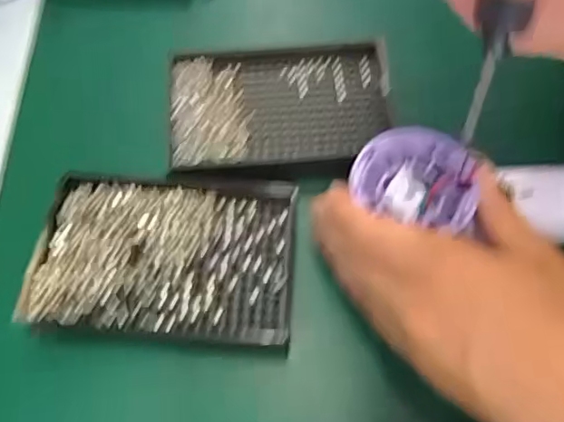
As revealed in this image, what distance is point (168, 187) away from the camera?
1.092 ft

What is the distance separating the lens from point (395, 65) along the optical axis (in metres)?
0.464

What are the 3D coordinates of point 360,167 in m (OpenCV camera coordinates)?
(0.041, -0.022, 0.297)

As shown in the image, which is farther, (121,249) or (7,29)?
(7,29)

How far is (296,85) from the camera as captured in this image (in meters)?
0.375

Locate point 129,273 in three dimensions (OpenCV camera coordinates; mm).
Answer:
(-82, 34, 308)

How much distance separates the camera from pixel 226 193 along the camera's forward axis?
1.090 ft

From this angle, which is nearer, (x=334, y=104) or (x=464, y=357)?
(x=464, y=357)

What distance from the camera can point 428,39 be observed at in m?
0.455

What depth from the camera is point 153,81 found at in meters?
0.471

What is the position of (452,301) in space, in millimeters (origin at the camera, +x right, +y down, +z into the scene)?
(72, 38, 242)

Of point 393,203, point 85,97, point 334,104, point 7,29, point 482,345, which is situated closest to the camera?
point 482,345

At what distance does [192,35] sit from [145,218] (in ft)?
0.622

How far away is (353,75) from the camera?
0.377 meters

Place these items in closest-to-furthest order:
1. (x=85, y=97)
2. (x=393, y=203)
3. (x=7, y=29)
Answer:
(x=393, y=203) < (x=7, y=29) < (x=85, y=97)

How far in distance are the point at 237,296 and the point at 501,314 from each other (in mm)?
134

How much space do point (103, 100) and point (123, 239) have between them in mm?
200

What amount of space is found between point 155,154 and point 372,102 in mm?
218

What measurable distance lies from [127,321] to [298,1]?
27.4 cm

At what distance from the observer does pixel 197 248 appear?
1.041 ft

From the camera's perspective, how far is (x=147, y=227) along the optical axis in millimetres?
320

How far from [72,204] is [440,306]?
210 millimetres

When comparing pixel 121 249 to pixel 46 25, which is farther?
pixel 46 25
